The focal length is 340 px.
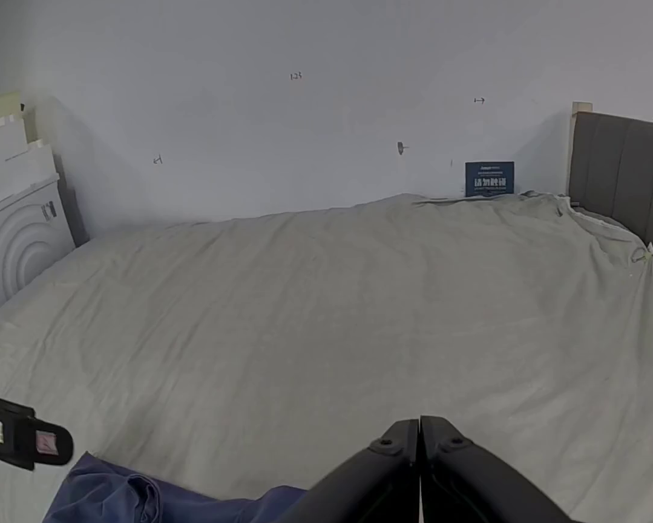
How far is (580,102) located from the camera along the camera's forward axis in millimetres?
879

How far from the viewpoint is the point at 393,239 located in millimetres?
818

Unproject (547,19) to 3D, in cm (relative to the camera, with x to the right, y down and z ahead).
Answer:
(66.3, -83.2, 79.3)

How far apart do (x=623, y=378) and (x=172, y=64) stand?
1578 millimetres

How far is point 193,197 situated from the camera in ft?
4.448

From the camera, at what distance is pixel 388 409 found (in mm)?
389

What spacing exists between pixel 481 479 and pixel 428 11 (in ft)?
3.998

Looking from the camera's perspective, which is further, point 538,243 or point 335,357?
point 538,243

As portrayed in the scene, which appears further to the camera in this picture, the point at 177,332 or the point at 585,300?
the point at 177,332

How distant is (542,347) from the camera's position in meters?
0.399

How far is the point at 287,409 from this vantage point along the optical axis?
0.421 m

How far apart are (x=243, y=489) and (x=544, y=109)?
50.40 inches

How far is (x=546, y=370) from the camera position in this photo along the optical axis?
1.192 ft

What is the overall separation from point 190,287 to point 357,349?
18.41 inches

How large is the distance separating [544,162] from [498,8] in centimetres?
57.2

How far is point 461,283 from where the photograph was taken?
581 millimetres

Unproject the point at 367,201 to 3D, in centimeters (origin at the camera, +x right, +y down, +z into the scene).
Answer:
(14.0, -21.4, 121.7)

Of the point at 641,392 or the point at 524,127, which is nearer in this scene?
the point at 641,392

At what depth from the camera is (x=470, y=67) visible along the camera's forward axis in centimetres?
94.2

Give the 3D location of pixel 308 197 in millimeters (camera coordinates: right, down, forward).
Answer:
(-69, -229, 1255)

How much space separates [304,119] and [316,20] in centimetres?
34.4

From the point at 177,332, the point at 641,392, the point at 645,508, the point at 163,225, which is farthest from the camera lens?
the point at 163,225

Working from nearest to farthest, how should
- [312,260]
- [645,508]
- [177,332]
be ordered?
[645,508], [177,332], [312,260]
